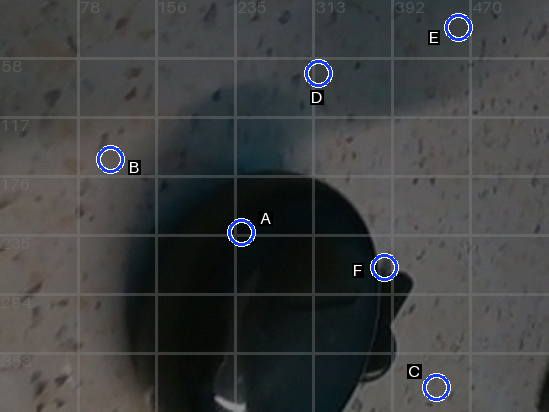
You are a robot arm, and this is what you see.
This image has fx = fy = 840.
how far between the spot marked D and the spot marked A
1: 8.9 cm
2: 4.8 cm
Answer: 2
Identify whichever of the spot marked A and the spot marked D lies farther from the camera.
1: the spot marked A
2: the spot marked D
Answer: 2
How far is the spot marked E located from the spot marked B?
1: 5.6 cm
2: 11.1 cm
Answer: 2
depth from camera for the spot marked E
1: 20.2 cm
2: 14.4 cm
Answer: 1
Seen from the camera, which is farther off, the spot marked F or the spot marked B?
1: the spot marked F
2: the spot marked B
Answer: 1
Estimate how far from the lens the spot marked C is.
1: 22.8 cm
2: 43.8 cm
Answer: 1
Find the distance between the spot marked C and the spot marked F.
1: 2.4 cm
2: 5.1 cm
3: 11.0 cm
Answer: 2
